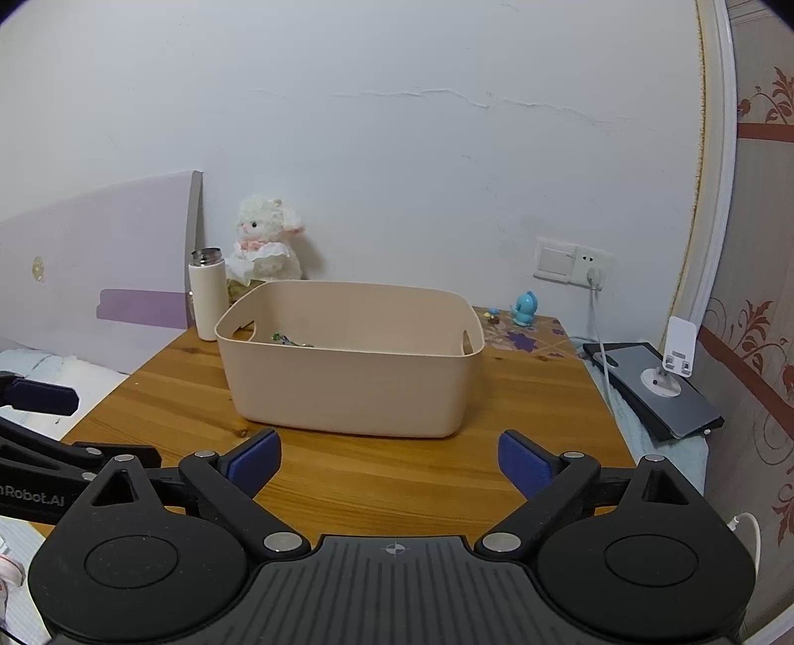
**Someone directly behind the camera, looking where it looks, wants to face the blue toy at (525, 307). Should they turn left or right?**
right

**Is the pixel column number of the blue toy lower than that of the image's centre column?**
no

